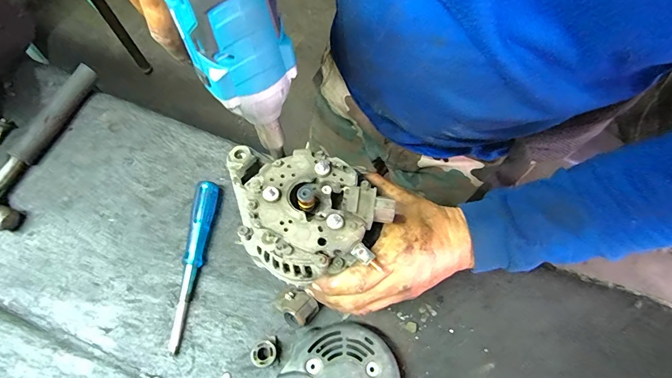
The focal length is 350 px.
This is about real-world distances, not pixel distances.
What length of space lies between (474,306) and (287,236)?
0.25 m

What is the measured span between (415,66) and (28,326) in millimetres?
483

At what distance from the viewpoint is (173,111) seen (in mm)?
1545

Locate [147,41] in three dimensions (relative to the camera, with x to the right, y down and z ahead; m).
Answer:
(-0.924, -0.720, 1.717)

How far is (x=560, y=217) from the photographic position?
0.31 metres

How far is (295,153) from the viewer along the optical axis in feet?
1.05

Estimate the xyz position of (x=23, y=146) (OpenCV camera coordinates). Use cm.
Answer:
(-39.6, -5.4, 44.5)

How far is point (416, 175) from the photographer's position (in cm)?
57.1

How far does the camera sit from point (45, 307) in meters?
0.40

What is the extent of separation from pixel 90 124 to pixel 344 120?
0.37m

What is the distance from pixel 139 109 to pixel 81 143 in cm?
8.7

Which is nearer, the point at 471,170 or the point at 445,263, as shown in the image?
the point at 445,263

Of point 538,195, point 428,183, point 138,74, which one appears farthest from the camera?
point 138,74

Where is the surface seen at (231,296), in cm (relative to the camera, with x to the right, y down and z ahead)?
(-11.9, 12.3, 40.0)

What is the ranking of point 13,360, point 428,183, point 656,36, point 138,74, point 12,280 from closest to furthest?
1. point 656,36
2. point 13,360
3. point 12,280
4. point 428,183
5. point 138,74

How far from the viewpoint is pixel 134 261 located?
0.41 metres

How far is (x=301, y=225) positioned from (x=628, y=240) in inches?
10.81

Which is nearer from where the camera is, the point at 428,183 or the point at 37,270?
the point at 37,270

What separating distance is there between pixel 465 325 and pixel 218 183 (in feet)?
1.14

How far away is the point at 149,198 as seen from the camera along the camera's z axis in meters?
0.45

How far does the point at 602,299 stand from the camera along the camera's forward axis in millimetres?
401

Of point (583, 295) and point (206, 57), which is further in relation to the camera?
point (583, 295)

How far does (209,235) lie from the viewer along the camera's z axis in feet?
1.41
